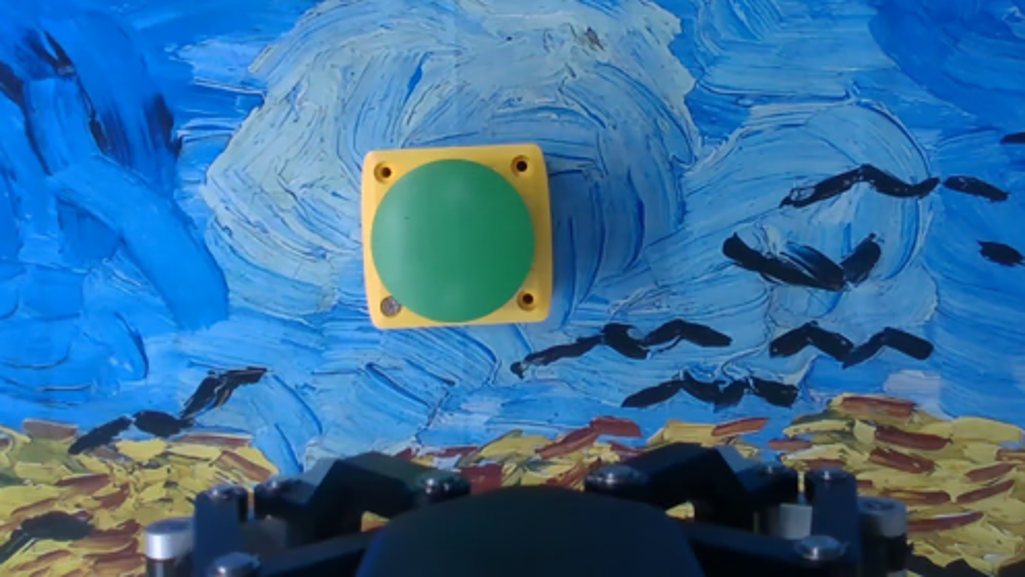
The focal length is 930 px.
[INFO] the round green plastic push-button depth (from camera) (inches): 13.3
[INFO] the round green plastic push-button width estimate (inches): 2.3
